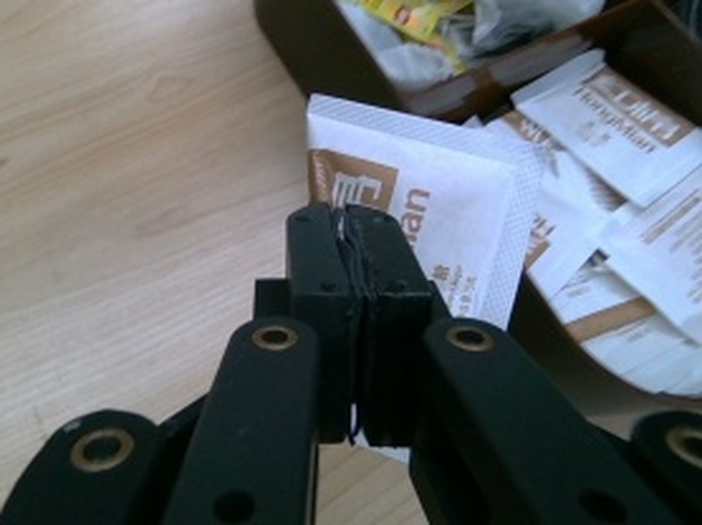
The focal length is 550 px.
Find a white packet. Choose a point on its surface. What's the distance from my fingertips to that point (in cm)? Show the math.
Where the fingertips would meet: at (337, 258), depth ≈ 11.4 cm
White packet: at (635, 140), depth ≈ 21.1 cm
Ahead = object depth − fingertip depth = 21.1 − 11.4 = 9.7 cm
Right of the fingertips ≈ 12.4 cm
Down from the fingertips ≈ -4.0 cm
Distance = √(ahead² + right² + down²) = √(9.7² + 12.4² + (-4.0)²) = 16.2 cm
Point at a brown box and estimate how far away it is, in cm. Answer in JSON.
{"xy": [657, 54], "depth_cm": 22.1}
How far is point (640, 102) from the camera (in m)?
0.222
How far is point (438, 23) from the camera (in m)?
0.227
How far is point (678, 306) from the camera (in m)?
0.184
